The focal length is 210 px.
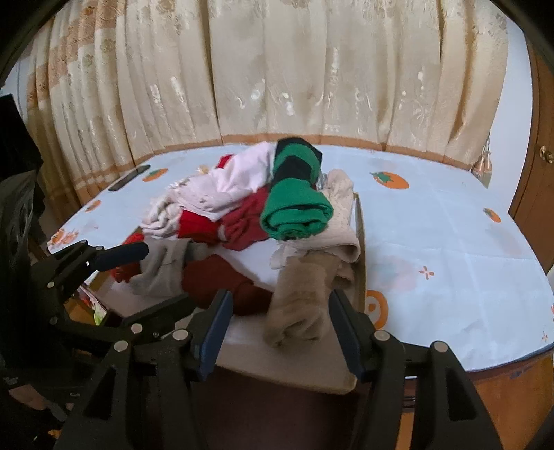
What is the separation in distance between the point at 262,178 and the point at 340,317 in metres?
0.208

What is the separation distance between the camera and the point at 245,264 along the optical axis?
246mm

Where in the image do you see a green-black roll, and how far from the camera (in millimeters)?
(294, 197), 188 millimeters

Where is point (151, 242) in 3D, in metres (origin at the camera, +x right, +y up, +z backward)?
(-0.156, -0.005, -0.225)

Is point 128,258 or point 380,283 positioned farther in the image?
point 380,283

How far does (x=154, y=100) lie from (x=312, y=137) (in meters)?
0.577

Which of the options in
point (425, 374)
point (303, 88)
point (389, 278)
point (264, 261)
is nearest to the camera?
point (425, 374)

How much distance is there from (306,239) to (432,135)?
0.551 metres

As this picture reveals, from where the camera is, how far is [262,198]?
0.250m

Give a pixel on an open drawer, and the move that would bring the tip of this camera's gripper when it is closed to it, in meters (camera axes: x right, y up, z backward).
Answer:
(287, 367), offset (0.006, -0.068, -0.021)

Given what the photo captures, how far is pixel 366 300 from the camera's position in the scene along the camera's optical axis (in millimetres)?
166

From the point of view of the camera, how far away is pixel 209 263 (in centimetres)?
19.7

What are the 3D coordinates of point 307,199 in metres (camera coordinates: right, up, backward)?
(0.026, 0.035, -0.188)

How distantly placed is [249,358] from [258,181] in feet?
0.656

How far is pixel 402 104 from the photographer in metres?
0.410

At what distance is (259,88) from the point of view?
49.5cm

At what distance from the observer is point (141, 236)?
0.234 meters

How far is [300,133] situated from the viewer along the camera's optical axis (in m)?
0.573

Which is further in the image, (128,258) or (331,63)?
(331,63)
